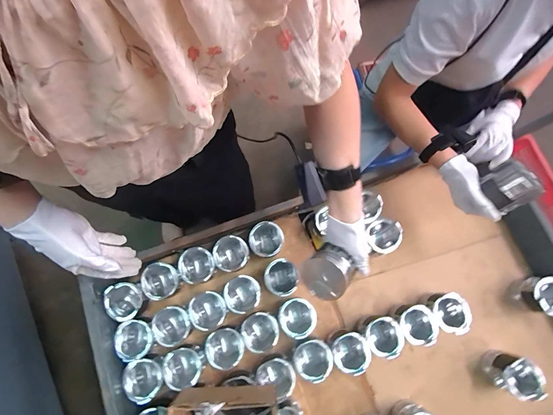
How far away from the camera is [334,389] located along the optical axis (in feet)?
2.195

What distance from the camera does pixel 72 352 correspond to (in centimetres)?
119.9

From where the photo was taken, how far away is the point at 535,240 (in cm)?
74.0

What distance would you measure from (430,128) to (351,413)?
667 mm

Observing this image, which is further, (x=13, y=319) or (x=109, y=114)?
(x=13, y=319)

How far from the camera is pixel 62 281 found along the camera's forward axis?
1.259 meters

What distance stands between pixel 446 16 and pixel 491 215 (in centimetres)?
37.0

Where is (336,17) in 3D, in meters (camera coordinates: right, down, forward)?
(0.053, -0.166, 0.253)

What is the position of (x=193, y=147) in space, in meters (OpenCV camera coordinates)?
(-0.089, -0.065, 0.311)

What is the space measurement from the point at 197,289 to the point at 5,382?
29.12 inches

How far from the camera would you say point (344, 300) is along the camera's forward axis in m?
0.749

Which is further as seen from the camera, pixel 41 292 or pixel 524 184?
pixel 41 292

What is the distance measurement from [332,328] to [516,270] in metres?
0.504

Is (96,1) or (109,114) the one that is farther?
(109,114)

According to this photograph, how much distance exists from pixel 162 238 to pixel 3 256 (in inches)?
22.46

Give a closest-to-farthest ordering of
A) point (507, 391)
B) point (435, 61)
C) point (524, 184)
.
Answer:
point (524, 184)
point (435, 61)
point (507, 391)

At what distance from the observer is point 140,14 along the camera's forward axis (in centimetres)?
16.6

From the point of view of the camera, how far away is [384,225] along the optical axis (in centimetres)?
71.9

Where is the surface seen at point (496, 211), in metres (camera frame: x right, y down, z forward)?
(0.411, 0.008, 0.540)

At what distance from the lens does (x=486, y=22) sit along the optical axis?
0.507 meters

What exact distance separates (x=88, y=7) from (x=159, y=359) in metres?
0.670

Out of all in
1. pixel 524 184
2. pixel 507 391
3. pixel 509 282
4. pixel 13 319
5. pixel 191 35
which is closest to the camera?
pixel 191 35

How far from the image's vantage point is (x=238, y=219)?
2.287ft
